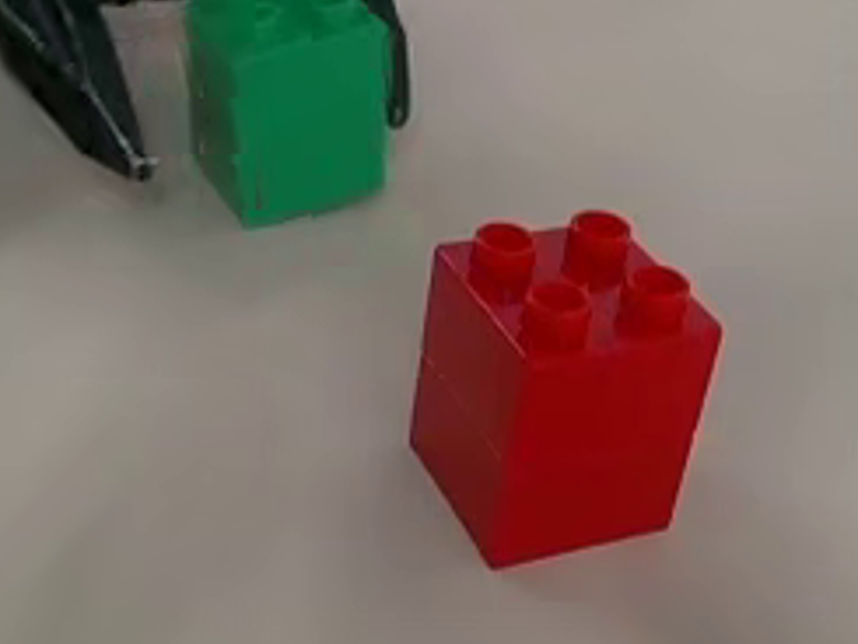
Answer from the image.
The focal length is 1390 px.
To centre the green cube seen at (285, 57) in the shot, which way should the camera pan, left or right?

Left.

If the green cube seen at (285, 57) slid into the red cube seen at (565, 341), which way would the red cube seen at (565, 341) get knocked from the camera's view, left or right?

Right.

Would the red cube seen at (565, 341) have a bigger row number than the green cube seen at (285, 57) in an image array where row 0 is the top?

Yes.

Trimming the image upward from its lower edge, which of the green cube seen at (285, 57) or the red cube seen at (565, 341) is the last to be trimmed off?

The green cube.

